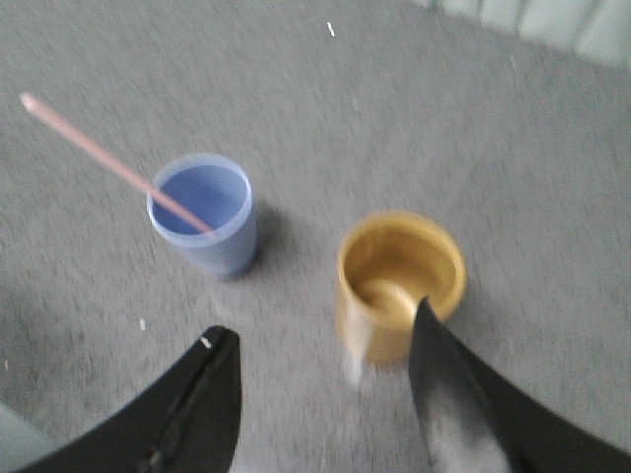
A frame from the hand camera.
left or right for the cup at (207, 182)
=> Left.
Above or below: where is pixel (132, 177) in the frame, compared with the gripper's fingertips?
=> Above.
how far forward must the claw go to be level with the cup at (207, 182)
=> 294 mm.
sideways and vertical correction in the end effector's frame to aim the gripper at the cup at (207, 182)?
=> Left 93 mm; down 39 mm.
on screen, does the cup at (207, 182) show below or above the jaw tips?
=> Above.
